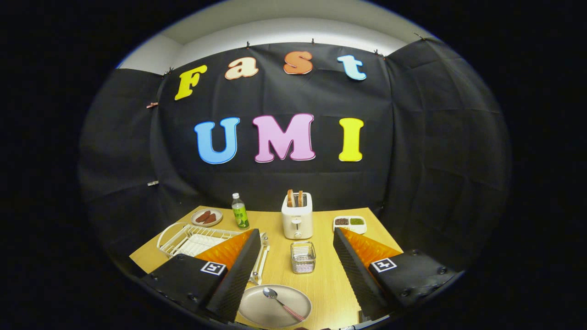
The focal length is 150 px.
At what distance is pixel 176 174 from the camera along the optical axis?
83.6 cm

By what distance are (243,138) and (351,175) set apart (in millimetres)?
695

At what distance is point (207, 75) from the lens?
2.324 ft

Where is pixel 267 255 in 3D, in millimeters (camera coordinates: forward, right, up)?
(471, -109, -361)

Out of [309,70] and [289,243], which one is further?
[309,70]

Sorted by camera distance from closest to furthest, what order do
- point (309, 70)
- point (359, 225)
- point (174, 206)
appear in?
point (359, 225) < point (309, 70) < point (174, 206)

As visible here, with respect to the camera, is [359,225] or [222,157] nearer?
[359,225]

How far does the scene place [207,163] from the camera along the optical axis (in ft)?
2.719

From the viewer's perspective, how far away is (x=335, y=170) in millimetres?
879

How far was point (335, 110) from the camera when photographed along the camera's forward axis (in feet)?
2.651

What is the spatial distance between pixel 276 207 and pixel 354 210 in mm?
470

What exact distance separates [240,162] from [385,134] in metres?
0.945

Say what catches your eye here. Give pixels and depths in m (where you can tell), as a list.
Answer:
- green-labelled bottle (239,211): 0.610 m
- beige round plate (270,307)
- small wire basket (302,257)
- divided white dish (350,223): 0.635 m
- wooden table (325,279): 0.339 m
- white toaster (297,219): 0.530 m

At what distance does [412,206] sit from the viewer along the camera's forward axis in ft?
2.253

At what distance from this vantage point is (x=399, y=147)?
81.1 centimetres

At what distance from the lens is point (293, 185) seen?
878 mm

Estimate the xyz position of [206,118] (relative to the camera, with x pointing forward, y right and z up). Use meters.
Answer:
(0.771, -0.571, 0.383)

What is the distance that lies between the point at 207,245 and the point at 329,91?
1.129 metres
